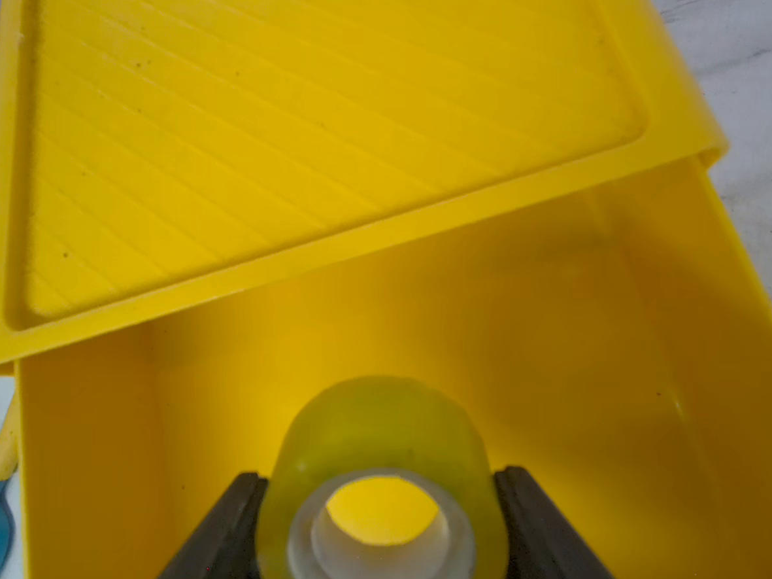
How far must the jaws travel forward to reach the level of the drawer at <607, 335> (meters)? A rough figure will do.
0.06 m.
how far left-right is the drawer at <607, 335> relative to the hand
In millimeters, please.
Right 76 mm.
